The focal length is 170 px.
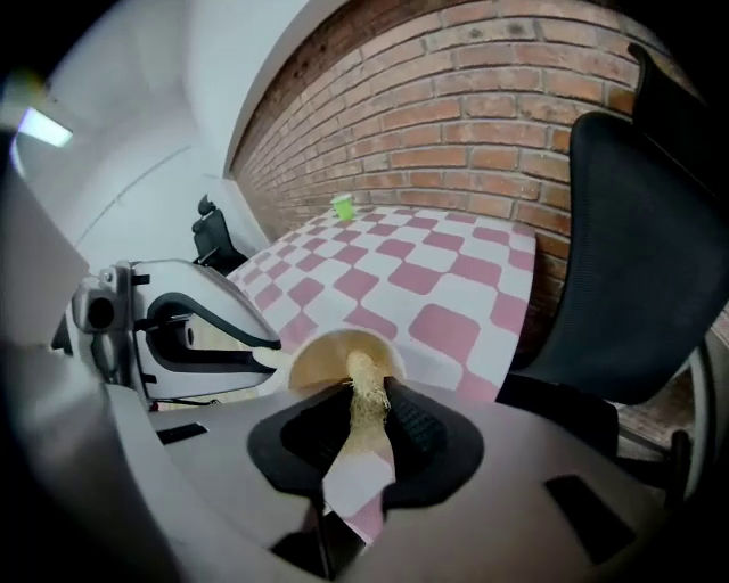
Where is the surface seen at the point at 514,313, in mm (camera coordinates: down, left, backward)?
(27, -209, -199)

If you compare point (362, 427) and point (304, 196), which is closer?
point (362, 427)

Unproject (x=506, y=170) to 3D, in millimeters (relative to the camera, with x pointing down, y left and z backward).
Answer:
(-292, -327, -284)

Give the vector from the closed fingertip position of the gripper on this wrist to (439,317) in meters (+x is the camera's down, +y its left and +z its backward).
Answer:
(-0.021, -0.110, -0.126)

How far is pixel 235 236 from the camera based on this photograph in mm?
2318

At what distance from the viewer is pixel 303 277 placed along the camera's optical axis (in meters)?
0.403

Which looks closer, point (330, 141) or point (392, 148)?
point (392, 148)

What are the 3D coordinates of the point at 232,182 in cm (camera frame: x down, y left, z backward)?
(-165.2, 196.3, -189.8)

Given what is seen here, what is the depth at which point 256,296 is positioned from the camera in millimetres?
406

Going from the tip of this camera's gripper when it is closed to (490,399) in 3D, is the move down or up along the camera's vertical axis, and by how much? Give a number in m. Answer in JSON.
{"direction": "down", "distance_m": 0.058}

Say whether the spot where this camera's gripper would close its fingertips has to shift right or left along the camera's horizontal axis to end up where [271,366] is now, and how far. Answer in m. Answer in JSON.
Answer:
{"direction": "left", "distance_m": 0.058}

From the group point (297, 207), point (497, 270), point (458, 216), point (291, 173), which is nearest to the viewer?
point (497, 270)

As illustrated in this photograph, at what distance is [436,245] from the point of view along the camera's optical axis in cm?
35.5

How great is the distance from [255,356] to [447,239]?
0.404 m

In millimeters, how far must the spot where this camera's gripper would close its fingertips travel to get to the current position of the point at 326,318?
193

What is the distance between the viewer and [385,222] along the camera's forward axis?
1.668 feet

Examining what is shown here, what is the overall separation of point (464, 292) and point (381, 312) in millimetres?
136

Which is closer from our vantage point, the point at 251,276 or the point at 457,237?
the point at 457,237

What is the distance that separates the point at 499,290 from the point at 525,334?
1.111ft

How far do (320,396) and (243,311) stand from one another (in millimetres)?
73

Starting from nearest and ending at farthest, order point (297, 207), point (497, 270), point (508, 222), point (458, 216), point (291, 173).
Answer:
point (497, 270), point (508, 222), point (458, 216), point (291, 173), point (297, 207)

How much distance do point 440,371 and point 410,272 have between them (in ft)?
0.610

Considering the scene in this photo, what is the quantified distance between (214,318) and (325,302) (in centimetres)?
23.0

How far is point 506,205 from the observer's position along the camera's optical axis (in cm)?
33.7

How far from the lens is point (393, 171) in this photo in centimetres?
49.5

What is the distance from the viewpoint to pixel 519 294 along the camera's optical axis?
0.216 meters

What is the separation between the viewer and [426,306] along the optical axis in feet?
0.823
